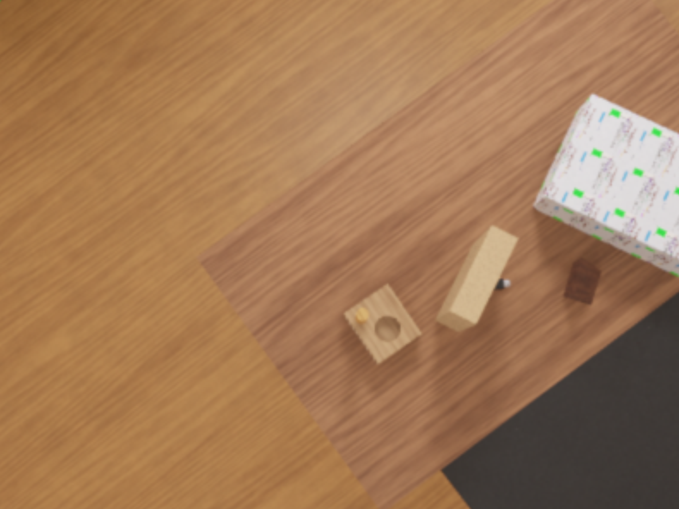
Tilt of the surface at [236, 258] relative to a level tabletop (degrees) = 0 deg
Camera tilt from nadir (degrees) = 8 deg
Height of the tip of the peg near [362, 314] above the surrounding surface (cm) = 6.5 centimetres
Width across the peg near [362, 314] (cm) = 1.5 centimetres
